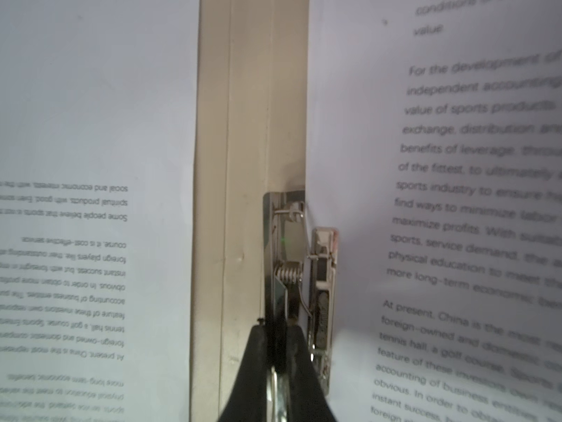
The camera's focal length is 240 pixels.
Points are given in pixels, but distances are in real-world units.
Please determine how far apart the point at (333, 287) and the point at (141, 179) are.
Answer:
10.5 cm
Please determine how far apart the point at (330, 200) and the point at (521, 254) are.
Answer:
6.6 cm
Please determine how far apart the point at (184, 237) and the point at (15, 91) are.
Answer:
11.4 cm
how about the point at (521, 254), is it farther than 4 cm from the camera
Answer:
yes
